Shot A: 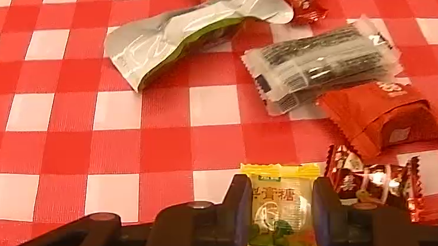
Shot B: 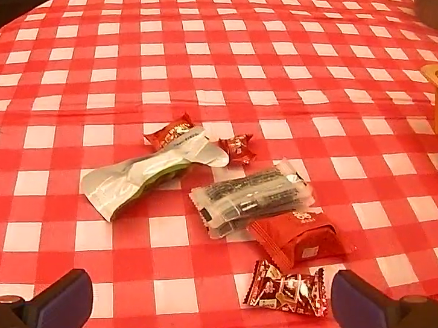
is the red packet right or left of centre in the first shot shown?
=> Right.
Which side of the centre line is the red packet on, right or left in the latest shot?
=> Right.
